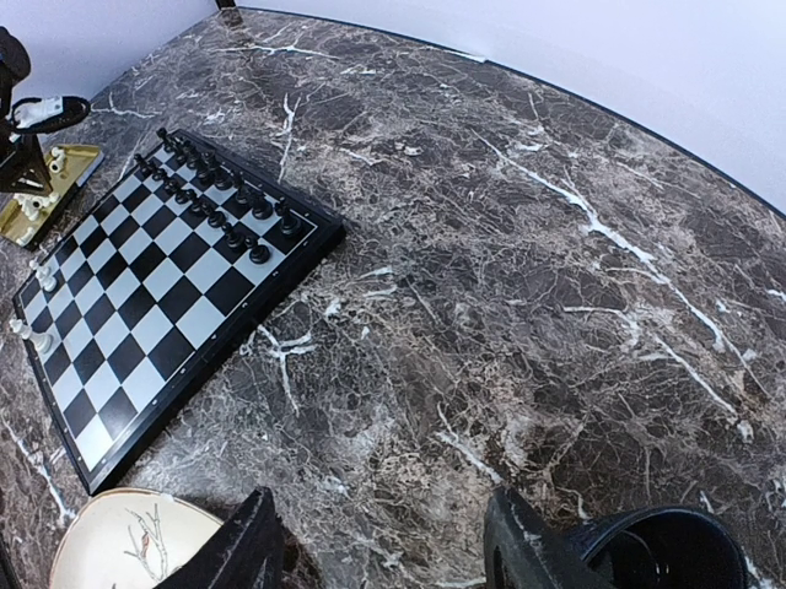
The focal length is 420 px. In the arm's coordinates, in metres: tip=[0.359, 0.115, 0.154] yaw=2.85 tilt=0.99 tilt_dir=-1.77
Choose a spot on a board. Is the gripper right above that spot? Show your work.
Board: pixel (154, 301)
Going straight down, the gripper lands at: (420, 515)
Offset right in the picture ≈ -0.204 m
Offset up in the picture ≈ 0.149 m
Picture right, in the arm's axes = (cos(yaw), sin(yaw)) = (cos(2.85), sin(2.85)) = (-0.958, 0.287)
Picture up, in the arm's axes = (-sin(yaw), cos(yaw)) = (-0.287, -0.958)
Move = offset right * picture right + offset up * picture up = -0.204 * (-0.958, 0.287) + 0.149 * (-0.287, -0.958) = (0.153, -0.201) m
Target = tip + move = (0.359, 0.115) + (0.153, -0.201) = (0.512, -0.086) m
Length of the move = sqrt(0.153^2 + (-0.201)^2) = 0.253 m
Lined up (within 0.02 m)? 0.253 >= 0.02, so no
